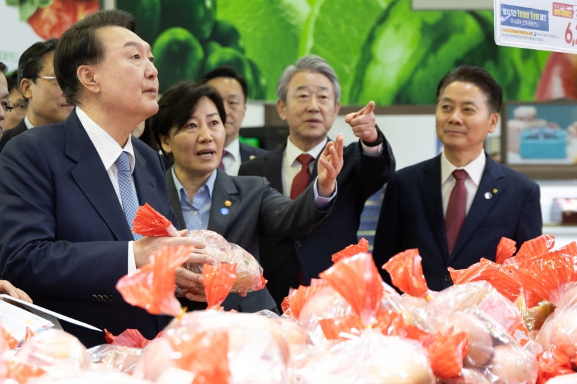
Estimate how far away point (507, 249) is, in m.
2.191
